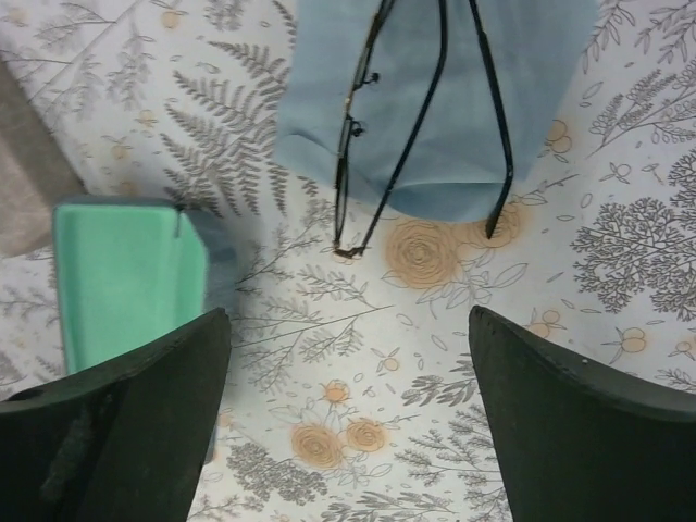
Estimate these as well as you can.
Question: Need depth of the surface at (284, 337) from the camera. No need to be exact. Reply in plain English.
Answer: In this image, the depth of the surface at (284, 337) is roughly 29cm.

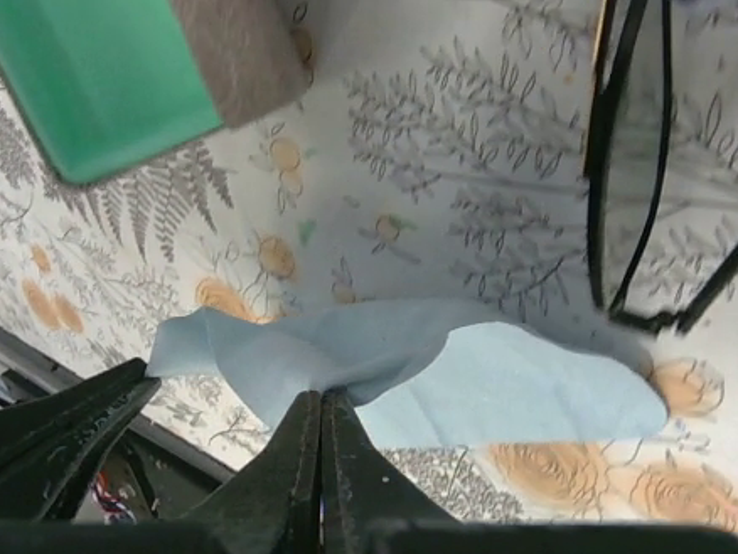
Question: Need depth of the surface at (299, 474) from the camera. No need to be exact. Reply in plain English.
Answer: In this image, the depth of the surface at (299, 474) is roughly 9cm.

